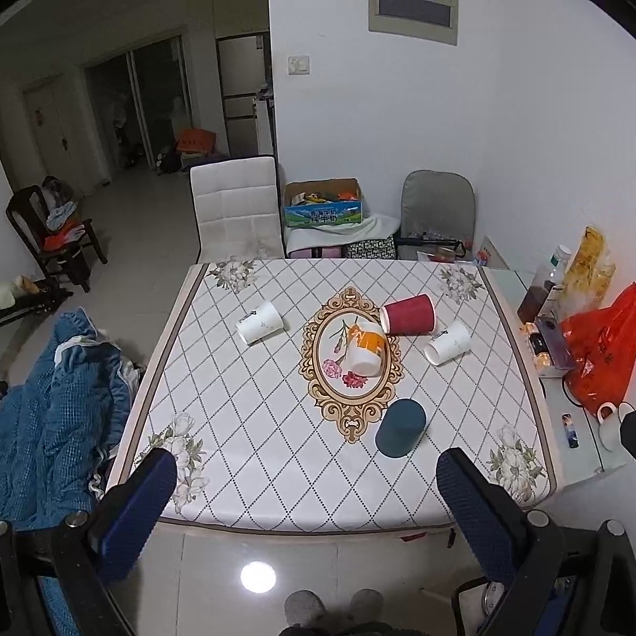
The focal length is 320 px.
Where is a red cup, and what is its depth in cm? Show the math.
Position in the image: (409, 314)
Opposite edges: (403, 299), (412, 336)
Apparent span = √((412 - 403)² + (336 - 299)²) = 38 px
Physical span ≈ 8.2 cm
Depth = focal length × physical span / apparent span = 320 × 8.2 / 38 = 69.1 cm
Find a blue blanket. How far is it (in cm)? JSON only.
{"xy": [46, 420], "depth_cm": 83.4}
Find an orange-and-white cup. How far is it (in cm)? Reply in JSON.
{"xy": [366, 349], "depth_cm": 59.7}
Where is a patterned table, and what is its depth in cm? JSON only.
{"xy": [250, 462], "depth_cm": 53.4}
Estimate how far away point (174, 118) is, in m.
3.15
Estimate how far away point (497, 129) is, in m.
0.96
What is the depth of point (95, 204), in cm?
317.6
